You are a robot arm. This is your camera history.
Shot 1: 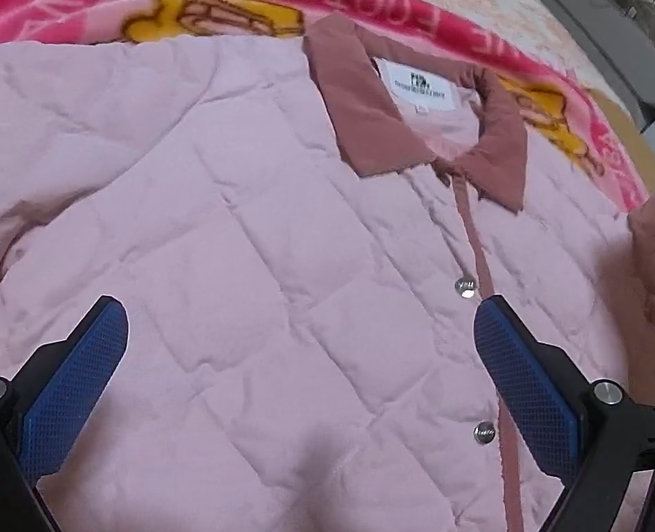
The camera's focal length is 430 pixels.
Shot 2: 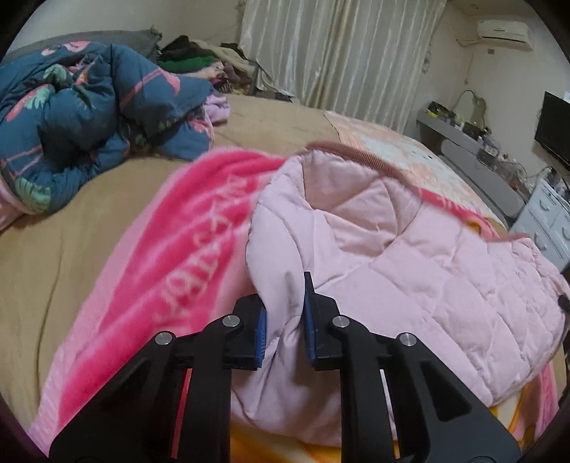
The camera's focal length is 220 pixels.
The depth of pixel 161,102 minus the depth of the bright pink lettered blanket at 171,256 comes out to 5.9 in.
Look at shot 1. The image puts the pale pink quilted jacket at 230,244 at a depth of 8.9 in.
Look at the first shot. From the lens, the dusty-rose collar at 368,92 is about 12.4 in away.
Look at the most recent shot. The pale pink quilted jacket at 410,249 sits 7.3 in from the camera.
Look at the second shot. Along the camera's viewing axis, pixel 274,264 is 3.8 in out.
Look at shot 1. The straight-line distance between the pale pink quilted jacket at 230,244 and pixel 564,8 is 80.9 in.
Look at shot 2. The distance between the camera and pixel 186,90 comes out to 19.0 in.
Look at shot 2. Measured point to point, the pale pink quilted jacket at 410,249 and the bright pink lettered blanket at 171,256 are 10.7 in apart.
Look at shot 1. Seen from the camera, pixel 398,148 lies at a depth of 12.2 in.
